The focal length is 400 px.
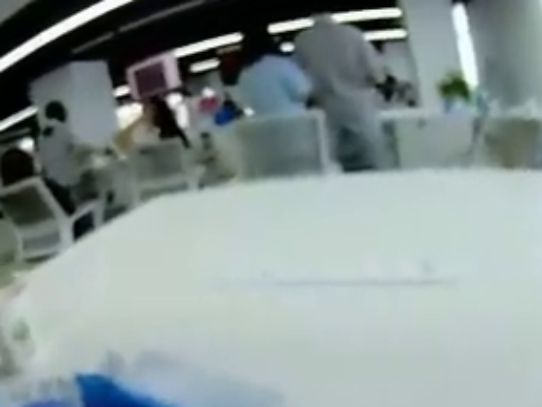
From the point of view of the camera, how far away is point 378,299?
0.399m

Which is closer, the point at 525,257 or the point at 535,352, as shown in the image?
the point at 535,352

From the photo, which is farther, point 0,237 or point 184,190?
point 0,237

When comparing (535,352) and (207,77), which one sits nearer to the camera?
(535,352)

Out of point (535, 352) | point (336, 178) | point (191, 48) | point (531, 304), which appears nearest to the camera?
point (535, 352)

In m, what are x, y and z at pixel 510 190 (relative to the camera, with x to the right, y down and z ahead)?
(0.491, -0.057, 0.731)

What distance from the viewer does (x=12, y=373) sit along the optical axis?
0.343 meters

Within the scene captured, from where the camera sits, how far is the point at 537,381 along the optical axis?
0.785 ft

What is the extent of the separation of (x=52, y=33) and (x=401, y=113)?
3.764 meters

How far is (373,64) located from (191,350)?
259.5 cm

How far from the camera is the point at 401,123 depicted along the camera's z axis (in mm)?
2960

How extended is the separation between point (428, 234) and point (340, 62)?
2170 mm

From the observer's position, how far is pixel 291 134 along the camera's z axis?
1913mm

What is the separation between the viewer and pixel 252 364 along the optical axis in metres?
0.321

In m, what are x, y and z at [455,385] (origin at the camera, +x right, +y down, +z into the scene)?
(0.142, 0.122, 0.257)

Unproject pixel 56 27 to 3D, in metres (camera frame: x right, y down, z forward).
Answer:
(-2.241, -2.146, 3.842)

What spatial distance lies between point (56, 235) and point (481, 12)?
5.800 m

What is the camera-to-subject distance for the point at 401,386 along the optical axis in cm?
26.7

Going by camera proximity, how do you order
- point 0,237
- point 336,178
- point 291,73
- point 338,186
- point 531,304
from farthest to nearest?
point 0,237
point 291,73
point 336,178
point 338,186
point 531,304

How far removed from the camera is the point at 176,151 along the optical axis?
281.0cm

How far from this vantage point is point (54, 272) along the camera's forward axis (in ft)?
2.194

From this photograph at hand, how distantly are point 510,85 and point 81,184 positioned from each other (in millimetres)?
4967

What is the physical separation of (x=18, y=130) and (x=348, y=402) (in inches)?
226.39
